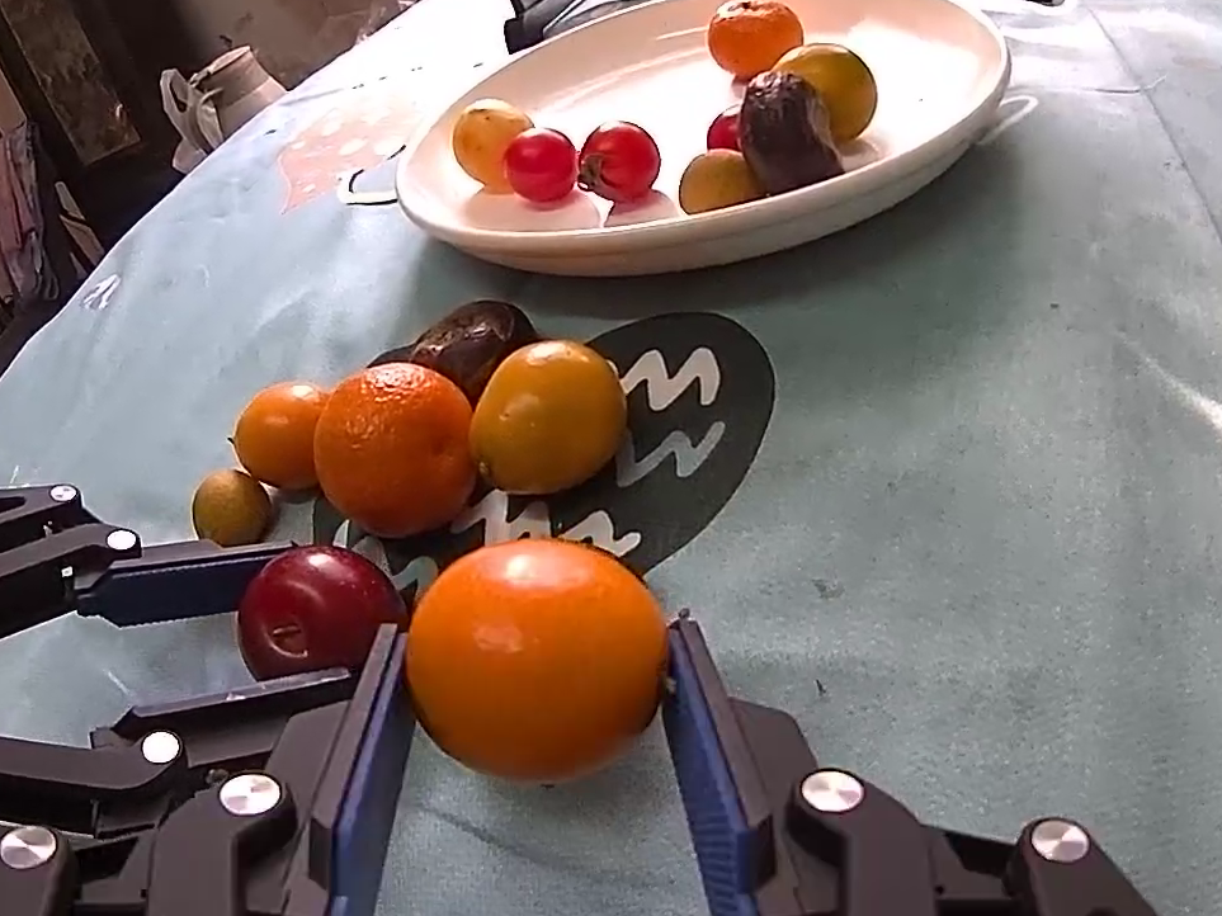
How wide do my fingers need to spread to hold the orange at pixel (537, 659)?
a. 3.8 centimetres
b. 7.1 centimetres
a. 3.8 centimetres
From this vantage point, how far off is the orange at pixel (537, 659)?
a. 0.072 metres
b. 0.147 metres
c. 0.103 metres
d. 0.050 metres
c. 0.103 metres
